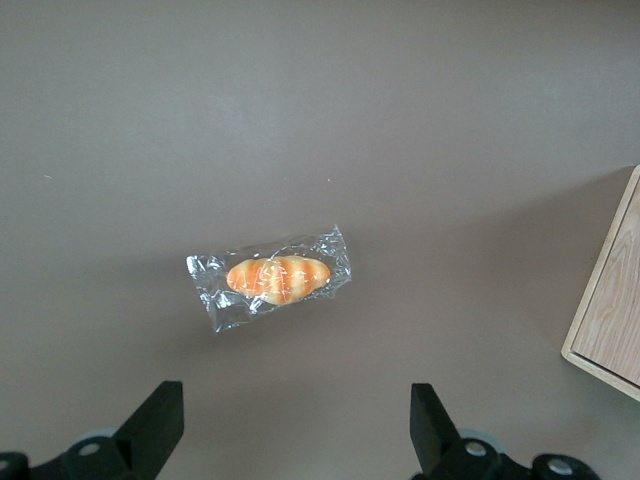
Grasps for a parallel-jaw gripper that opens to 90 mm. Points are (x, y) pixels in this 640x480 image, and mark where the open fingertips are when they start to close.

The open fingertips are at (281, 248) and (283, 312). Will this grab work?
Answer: Yes

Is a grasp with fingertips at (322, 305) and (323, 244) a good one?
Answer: No

